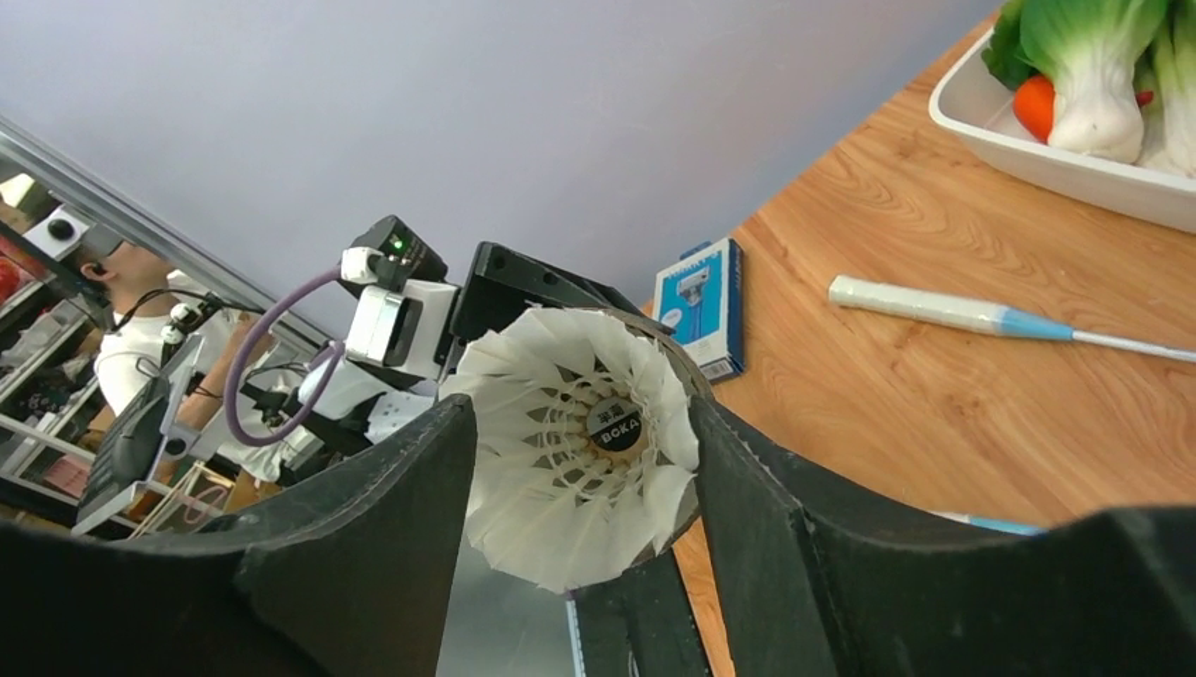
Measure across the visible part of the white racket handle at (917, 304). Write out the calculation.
Physical size ≈ 15.3 cm
Opposite edges: (829, 287), (1000, 320)
Size in the image = √((1000 − 829)² + (320 − 287)²) = 174 px
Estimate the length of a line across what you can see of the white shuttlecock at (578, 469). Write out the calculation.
Physical size ≈ 6.8 cm
Opposite edges: (551, 309), (598, 582)
Size in the image = √((598 − 551)² + (582 − 309)²) = 277 px
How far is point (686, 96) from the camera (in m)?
0.76
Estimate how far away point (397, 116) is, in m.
0.72
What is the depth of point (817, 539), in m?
0.07
